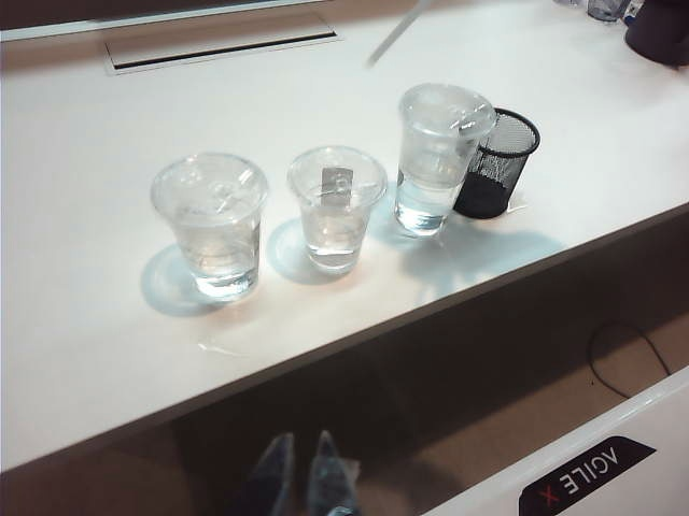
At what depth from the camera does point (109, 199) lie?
56.9 cm

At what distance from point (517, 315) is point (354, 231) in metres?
1.069

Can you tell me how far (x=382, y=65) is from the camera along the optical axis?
826 mm

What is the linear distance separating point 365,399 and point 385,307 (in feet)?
2.515

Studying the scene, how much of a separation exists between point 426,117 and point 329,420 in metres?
0.877

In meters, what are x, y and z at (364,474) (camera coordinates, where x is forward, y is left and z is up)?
(1.092, -0.024, -0.480)

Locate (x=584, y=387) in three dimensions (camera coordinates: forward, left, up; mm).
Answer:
(1277, -599, -334)

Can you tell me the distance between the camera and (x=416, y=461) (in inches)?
44.10

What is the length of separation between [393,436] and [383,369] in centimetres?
17.6

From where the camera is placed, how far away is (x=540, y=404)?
1.235 metres

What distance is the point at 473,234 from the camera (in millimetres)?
580

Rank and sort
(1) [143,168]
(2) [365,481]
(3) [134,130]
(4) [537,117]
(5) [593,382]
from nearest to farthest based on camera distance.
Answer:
(1) [143,168] → (3) [134,130] → (4) [537,117] → (2) [365,481] → (5) [593,382]

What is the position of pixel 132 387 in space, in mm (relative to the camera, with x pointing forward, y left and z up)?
(425, 191, -111)

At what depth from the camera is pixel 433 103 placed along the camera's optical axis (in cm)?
48.7

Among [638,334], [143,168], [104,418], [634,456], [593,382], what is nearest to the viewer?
[104,418]

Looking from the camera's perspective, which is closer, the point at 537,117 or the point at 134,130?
the point at 134,130

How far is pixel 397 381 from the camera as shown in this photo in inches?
49.04

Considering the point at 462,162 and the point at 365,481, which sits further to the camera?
the point at 365,481

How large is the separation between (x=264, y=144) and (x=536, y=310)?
1054 mm

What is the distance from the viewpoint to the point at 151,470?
1.066m

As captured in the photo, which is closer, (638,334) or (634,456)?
(634,456)

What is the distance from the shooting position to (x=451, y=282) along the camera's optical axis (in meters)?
0.530

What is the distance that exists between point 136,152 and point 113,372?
1.029 feet
